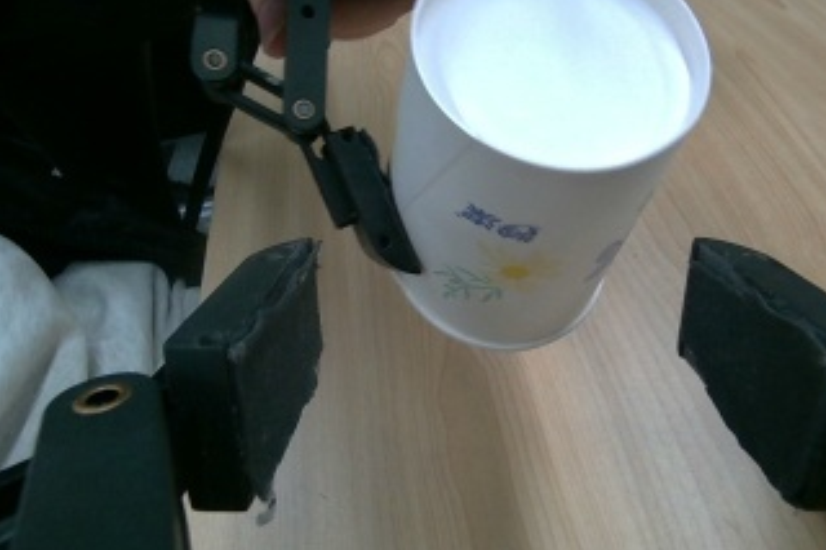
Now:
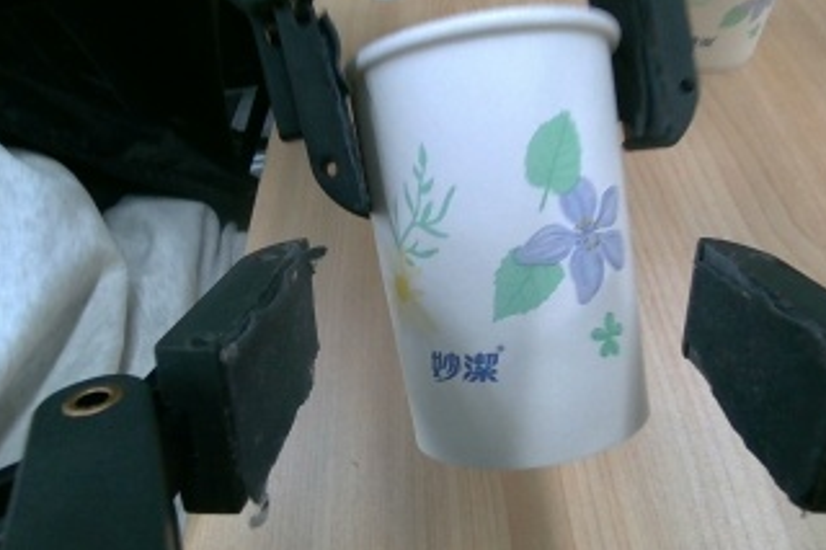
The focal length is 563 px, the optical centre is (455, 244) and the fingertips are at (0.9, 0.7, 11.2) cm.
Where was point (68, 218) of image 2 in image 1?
[22, 290]
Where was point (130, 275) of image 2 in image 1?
[88, 340]
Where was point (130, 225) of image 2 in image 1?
[80, 292]
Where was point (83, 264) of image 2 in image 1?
[42, 335]
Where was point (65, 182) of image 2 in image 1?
[14, 255]
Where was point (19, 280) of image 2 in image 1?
out of view
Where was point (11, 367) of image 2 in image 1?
out of view
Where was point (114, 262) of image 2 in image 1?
[72, 329]
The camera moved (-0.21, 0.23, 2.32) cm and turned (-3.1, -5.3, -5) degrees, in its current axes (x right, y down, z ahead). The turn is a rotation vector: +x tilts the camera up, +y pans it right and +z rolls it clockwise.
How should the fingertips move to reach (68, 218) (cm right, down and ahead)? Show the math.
Match in image 1: (22, 290)
Lens distortion: small
Corrected for the turn = (22, 290) rotated by (3.1, 5.3, 5) degrees = (99, 224)
Shift in x = 99 − 68 = 31 px
Pixels from centre = 99 − 455 = -356 px
Depth = (focal length × move right − pixels from centre × move ahead) / shift = (563 × (-0.21) − (-356) × 2.32) / 31 = (-118.23 − (-825.92)) / 31 = 707.69 / 31 = 22.8 cm
Right of the camera ≈ -15.9 cm
Down from the camera ≈ -1.1 cm
From the fingertips = (right, down, depth) − fingertips = (-15.9, -1.1, 22.8) − (0.9, 0.7, 11.2) = (-16.8, -1.8, 11.6) cm
Is that point where the fingertips would close? no
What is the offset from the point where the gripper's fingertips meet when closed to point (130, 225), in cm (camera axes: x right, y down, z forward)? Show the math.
Match in image 1: (80, 292)
Lens distortion: small
Corrected for the turn = (80, 292) rotated by (3.1, 5.3, 5) degrees = (150, 231)
Shift in x = 150 − 130 = 20 px
Pixels from centre = 150 − 455 = -305 px
Depth = (focal length × move right − pixels from centre × move ahead) / shift = (563 × (-0.21) − (-305) × 2.32) / 20 = (-118.23 − (-707.6)) / 20 = 589.37 / 20 = 29.5 cm
Right of the camera ≈ -17.2 cm
Down from the camera ≈ -1.0 cm
From the fingertips = (right, down, depth) − fingertips = (-17.2, -1.0, 29.5) − (0.9, 0.7, 11.2) = (-18.1, -1.7, 18.3) cm
Is that point where the fingertips would close? no
